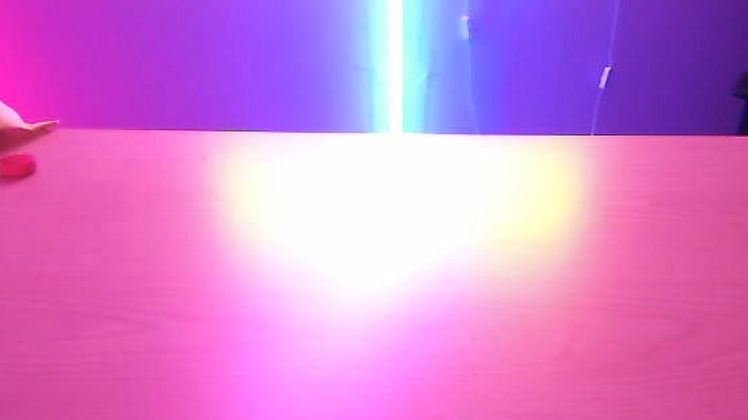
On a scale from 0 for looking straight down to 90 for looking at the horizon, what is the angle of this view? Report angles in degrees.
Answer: 65
